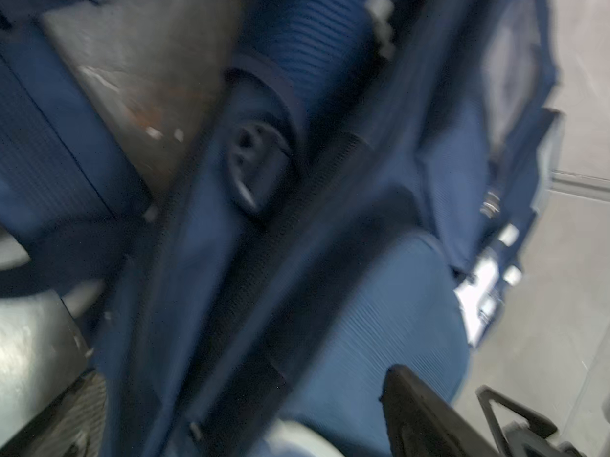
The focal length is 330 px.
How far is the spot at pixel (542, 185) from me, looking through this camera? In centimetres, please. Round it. roughly 32 centimetres
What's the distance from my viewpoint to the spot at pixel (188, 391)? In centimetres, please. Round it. roughly 12 centimetres
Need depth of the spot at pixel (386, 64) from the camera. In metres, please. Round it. roughly 0.16 metres
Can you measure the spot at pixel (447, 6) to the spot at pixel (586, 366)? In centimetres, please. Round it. roughly 85 centimetres
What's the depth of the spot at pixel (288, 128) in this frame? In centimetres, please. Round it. roughly 14 centimetres
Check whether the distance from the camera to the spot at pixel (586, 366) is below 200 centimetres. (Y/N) Y
